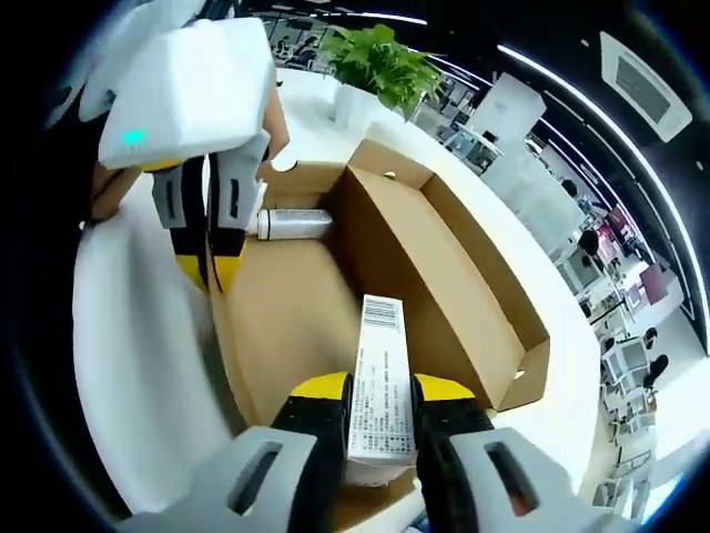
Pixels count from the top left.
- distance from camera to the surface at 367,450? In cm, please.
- Approximately 7.1 centimetres.
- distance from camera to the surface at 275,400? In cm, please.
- Looks like 16.5 centimetres.
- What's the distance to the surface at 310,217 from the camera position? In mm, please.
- The surface at 310,217 sits about 268 millimetres away.
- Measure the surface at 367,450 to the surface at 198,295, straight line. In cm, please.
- ~21.0 centimetres
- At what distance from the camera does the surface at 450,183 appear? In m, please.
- Around 0.634 metres.
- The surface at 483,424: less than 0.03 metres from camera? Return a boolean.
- false
